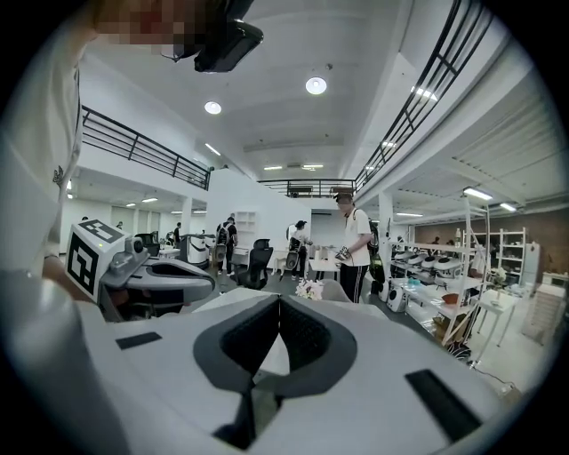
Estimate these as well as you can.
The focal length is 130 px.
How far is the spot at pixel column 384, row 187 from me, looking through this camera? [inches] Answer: 99.5 in
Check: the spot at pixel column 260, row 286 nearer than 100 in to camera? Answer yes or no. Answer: yes
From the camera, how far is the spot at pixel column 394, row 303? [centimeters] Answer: 165.0 cm
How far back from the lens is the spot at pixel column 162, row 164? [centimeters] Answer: 304.8 cm
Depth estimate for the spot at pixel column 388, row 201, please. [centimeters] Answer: 262.2 cm
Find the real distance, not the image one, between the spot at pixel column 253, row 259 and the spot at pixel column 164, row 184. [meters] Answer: 3.663 m
